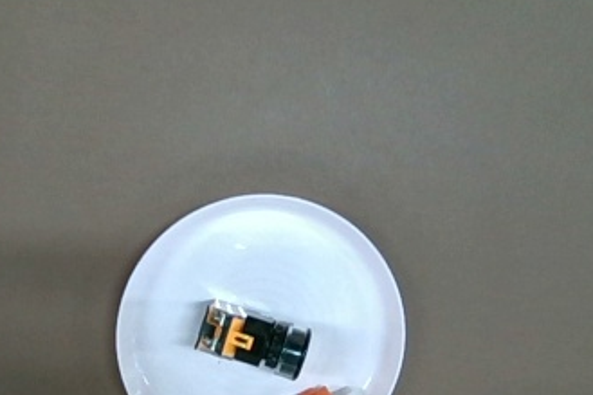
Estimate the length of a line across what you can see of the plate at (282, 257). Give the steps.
Actual span ≈ 18.5 cm
Edges: (116, 336), (404, 336)
Apparent span = 404 − 116 = 288 px
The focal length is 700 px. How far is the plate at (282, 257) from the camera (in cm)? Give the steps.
Distance from the camera = focal length × actual span ÷ apparent span = 700 × 18.5 ÷ 288 = 45.0 cm
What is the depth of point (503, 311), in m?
0.463
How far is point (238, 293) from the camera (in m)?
0.452
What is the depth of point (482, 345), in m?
0.467
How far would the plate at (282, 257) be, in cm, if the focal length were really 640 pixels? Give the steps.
Distance from the camera = focal length × actual span ÷ apparent span = 640 × 18.5 ÷ 288 = 41.1 cm
